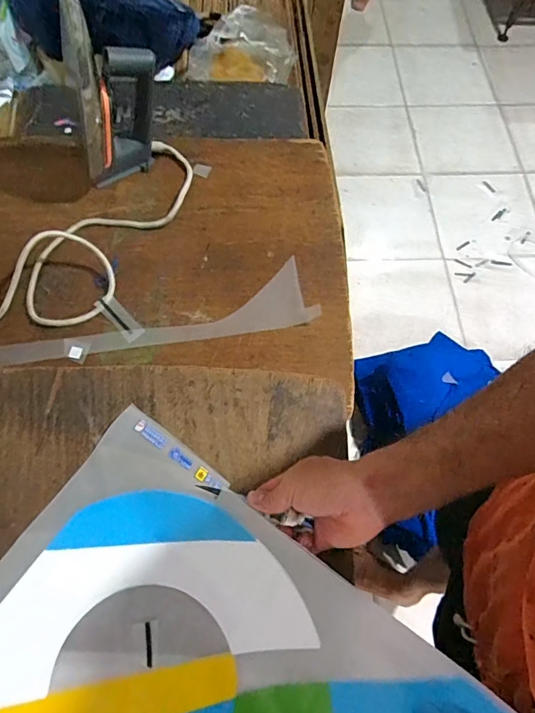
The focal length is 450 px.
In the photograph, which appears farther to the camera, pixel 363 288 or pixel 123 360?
pixel 363 288

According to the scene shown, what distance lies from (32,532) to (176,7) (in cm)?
76.9

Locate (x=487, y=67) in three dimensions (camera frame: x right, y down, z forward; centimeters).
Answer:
(100.5, -131.4, 208.1)

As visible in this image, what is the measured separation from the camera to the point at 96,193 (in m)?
0.655

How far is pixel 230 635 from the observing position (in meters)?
0.430

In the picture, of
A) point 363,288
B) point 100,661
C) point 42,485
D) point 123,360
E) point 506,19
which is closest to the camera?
point 100,661

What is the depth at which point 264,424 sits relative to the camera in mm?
523

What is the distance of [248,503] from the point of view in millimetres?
435

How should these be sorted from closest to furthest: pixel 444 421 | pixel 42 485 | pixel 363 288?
pixel 444 421, pixel 42 485, pixel 363 288

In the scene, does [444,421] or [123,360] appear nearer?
[444,421]

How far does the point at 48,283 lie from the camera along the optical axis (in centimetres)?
59.8

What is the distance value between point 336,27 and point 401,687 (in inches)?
61.19

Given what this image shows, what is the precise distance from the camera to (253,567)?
1.400 ft

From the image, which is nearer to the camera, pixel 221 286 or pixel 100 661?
pixel 100 661

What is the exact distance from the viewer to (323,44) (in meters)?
1.356

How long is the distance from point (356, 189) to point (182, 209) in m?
1.281

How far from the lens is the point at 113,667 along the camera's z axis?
42.3 cm

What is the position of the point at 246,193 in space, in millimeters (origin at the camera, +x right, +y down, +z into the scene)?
(-30, -236, 662)

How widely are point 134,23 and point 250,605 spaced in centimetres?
79.4

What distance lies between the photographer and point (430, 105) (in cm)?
197.8

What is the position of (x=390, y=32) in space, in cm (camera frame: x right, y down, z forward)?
(58.9, -155.0, 219.7)

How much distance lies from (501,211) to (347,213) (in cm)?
57.7

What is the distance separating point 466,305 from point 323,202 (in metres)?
1.069
